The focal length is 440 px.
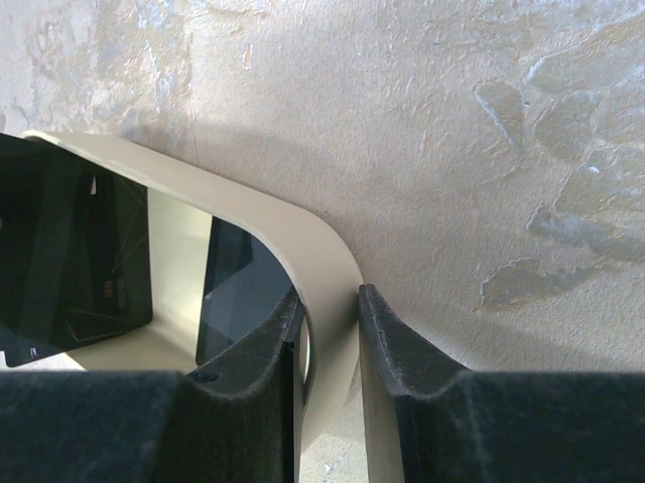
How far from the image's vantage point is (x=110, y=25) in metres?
0.22

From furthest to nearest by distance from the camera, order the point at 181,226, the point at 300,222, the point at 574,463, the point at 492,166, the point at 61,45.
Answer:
the point at 61,45
the point at 181,226
the point at 300,222
the point at 492,166
the point at 574,463

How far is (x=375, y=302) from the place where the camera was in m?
0.12

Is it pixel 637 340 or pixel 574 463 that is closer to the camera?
pixel 574 463

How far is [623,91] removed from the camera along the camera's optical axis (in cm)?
11.2

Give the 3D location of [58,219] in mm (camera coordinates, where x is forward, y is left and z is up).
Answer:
(187, 111, 9)

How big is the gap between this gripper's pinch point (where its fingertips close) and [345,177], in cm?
4.3

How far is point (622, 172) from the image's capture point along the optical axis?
11.5cm

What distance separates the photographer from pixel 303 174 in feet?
0.56

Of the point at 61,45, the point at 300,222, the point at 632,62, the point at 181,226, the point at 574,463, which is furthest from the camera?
the point at 61,45

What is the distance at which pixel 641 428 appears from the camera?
30 mm

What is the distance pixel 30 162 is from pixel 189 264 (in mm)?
75

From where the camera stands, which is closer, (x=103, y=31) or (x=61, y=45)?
(x=103, y=31)

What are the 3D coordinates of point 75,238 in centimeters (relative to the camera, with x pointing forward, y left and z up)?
(19.3, 10.7, 0.1)

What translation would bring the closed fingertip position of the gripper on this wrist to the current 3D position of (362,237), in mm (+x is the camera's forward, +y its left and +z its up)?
(12, -11, 19)

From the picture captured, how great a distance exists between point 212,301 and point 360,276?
0.259 feet

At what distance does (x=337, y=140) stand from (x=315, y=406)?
0.305 feet

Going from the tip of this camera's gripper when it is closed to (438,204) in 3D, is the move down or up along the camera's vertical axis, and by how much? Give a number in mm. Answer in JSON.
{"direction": "up", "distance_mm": 30}

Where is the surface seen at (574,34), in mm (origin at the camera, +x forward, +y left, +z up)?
(116, -69, 56)

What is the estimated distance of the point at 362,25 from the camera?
0.491ft

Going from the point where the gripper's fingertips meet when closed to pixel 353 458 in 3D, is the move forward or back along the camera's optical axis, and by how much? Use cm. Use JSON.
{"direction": "forward", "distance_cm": 3.0}

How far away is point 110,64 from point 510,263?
21.5 cm

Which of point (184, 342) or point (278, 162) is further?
point (184, 342)

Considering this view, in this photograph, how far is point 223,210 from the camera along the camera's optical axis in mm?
143

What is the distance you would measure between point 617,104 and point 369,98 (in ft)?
0.24

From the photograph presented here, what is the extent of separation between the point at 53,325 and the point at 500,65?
201 mm

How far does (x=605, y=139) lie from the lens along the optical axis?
11.6cm
